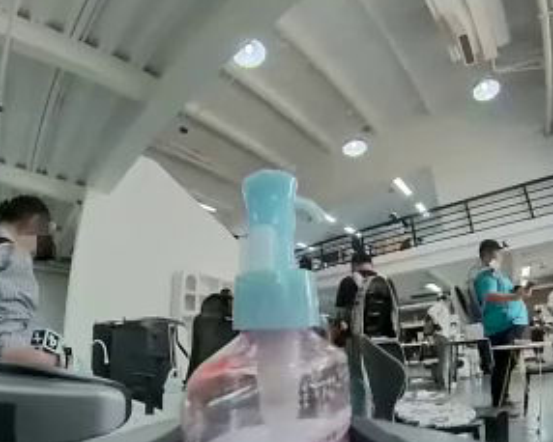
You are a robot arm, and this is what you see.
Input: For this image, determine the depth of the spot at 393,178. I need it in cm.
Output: Roughly 692.2cm from the viewpoint.
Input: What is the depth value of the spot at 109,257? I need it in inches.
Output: The camera is 115.5in from the spot at 109,257.
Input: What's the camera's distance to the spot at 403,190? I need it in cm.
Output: 753.1cm from the camera.
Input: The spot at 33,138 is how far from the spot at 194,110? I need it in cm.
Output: Approximately 435.6cm.
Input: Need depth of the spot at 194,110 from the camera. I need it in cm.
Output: 632.0cm or so.
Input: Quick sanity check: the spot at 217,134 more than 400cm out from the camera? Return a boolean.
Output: True
